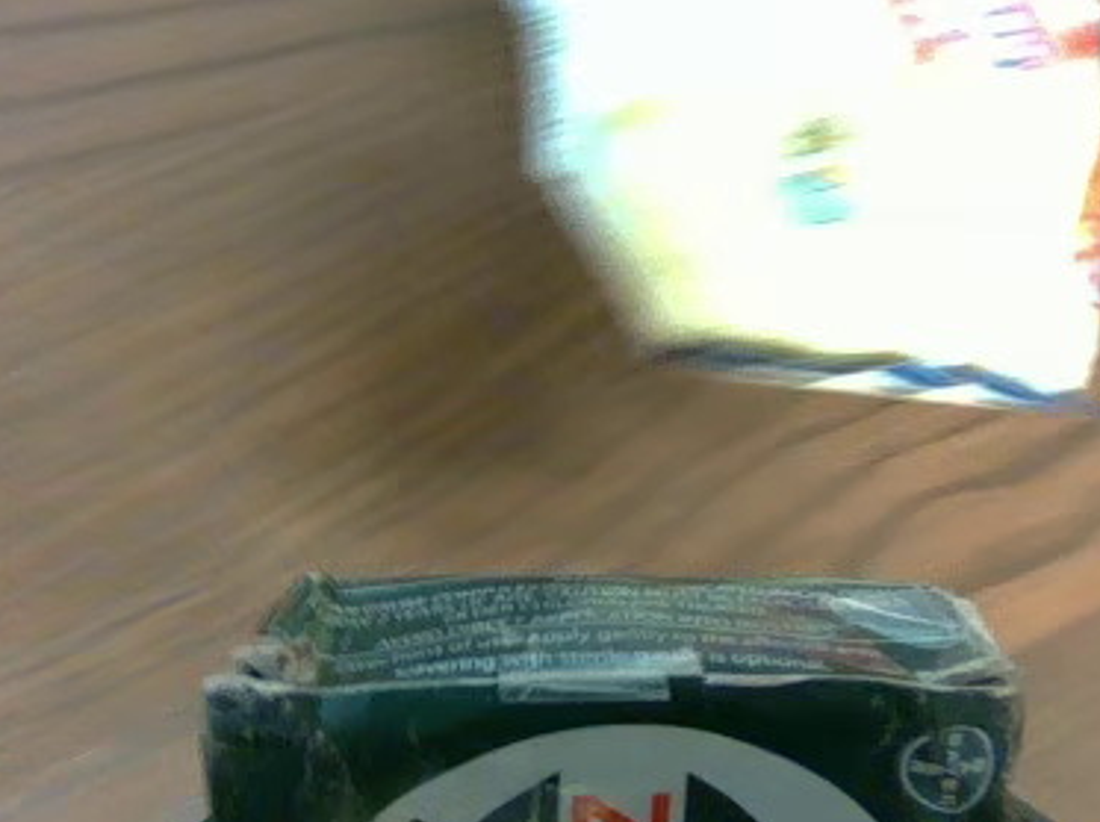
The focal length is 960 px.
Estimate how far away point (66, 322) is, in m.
0.213
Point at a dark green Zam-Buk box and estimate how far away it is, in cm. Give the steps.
Location: (608, 799)
Edges: (213, 816), (1001, 816)
Apparent span = 1001 - 213 = 788 px
Physical span ≈ 5.8 cm
Depth = focal length · physical span / apparent span = 960 · 5.8 / 788 = 7.1 cm
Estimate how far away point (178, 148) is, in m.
0.222
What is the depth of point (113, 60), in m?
0.223
